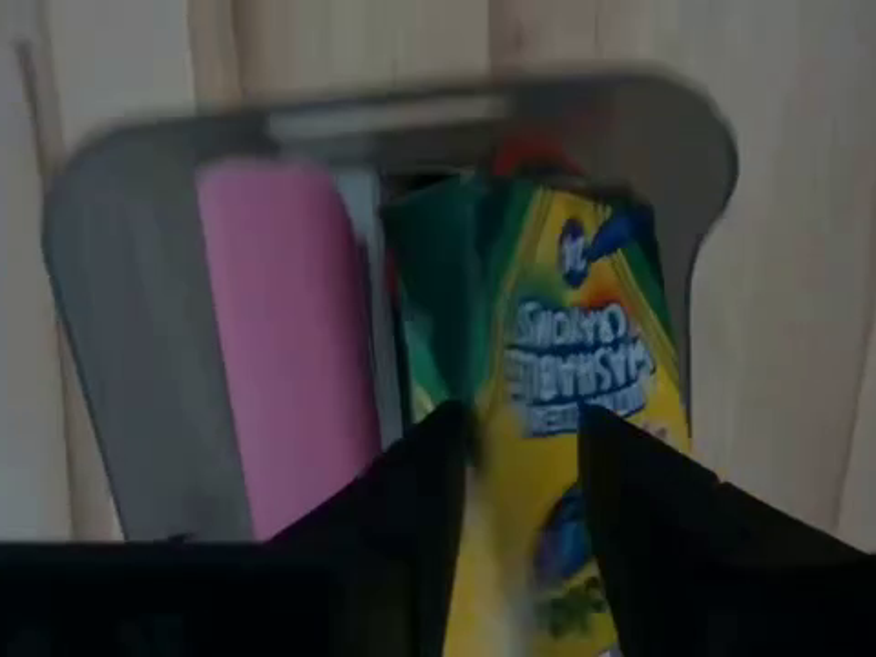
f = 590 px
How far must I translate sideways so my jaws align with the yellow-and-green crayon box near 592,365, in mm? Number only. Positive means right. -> 12
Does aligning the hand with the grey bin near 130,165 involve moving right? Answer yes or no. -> no
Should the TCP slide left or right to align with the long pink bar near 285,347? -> left
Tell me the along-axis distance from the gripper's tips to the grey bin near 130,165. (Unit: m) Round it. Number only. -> 0.10
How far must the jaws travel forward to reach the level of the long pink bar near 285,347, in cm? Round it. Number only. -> 1
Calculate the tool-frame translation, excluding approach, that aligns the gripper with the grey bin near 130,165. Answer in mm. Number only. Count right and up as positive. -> (-123, 42)
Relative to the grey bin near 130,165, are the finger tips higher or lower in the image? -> lower
